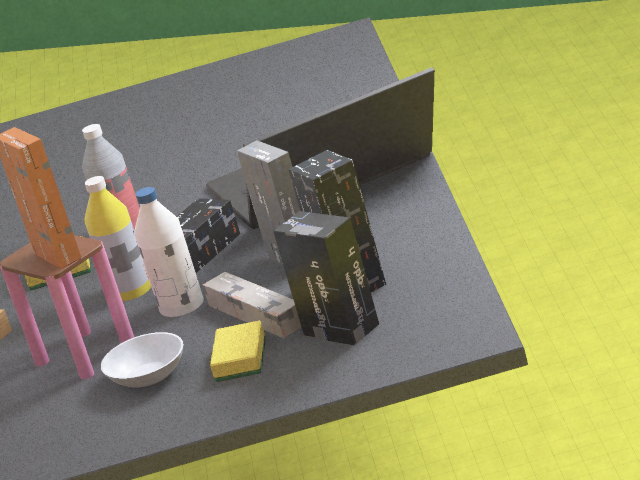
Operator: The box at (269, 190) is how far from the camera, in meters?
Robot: 3.11
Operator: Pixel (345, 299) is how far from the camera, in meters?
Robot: 2.88
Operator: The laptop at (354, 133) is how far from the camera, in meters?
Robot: 3.27
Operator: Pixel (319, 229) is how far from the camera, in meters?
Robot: 2.86
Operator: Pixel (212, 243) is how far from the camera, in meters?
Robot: 3.28
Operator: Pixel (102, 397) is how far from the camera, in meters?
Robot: 2.96
